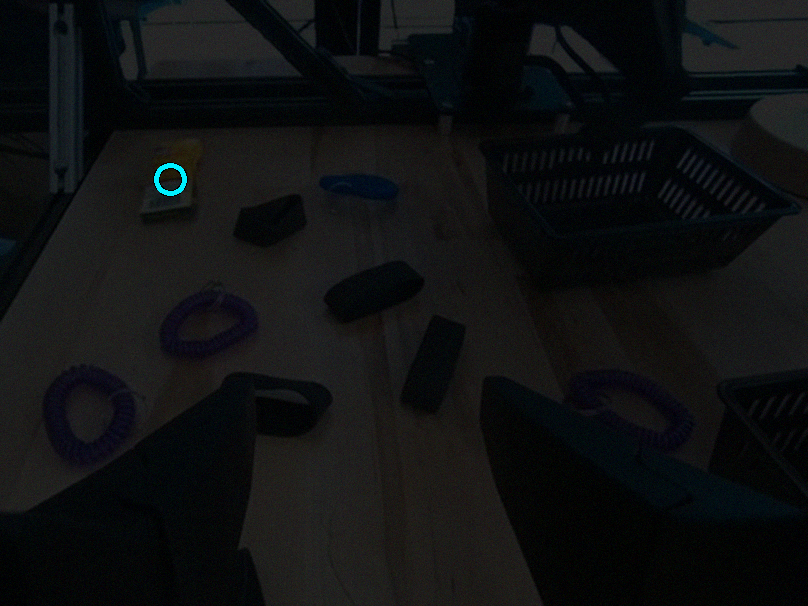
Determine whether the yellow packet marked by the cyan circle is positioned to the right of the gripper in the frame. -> no
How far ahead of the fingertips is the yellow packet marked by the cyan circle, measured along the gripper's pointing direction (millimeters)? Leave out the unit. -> 324
